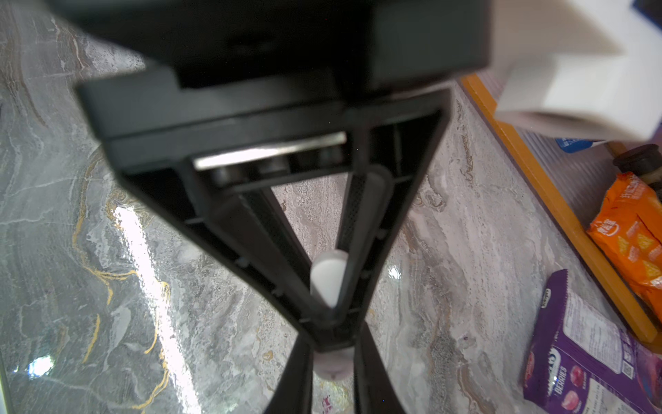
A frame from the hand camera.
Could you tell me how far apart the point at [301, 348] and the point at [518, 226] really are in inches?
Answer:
13.0
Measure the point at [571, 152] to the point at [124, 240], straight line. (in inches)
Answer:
21.8
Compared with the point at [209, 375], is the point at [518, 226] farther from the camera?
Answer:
yes
